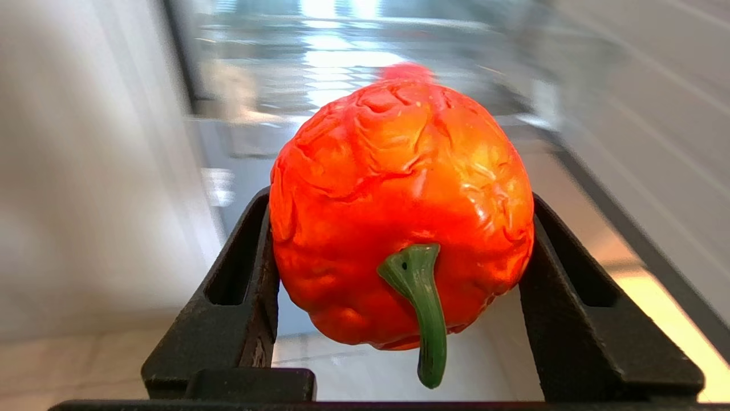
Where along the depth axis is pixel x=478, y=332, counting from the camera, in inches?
47.9
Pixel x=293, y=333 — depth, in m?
1.159
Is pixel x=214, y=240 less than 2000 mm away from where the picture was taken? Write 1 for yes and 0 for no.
1
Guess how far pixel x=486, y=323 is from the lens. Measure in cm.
123.6
